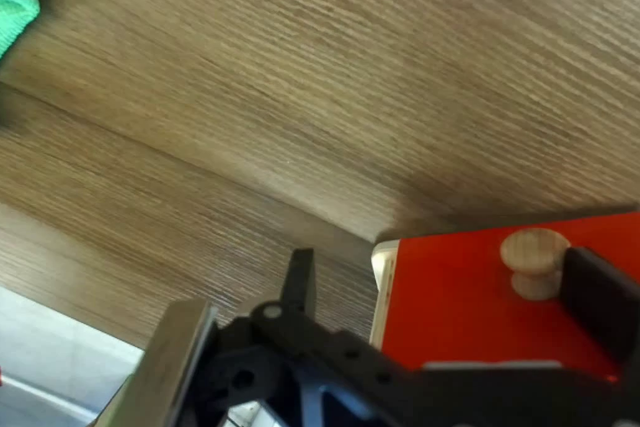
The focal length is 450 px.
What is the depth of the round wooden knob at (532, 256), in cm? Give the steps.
Physical size ≈ 2.8 cm
Opposite edges: (521, 297), (540, 228)
Size in pixels = √((540 - 521)² + (297 - 228)²) = 72 px
Distance from the camera = focal length × physical size / size in pixels = 450 × 2.8 / 72 = 17.5 cm
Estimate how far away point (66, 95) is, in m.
0.232
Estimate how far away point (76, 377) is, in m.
1.527
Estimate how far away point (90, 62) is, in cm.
22.0
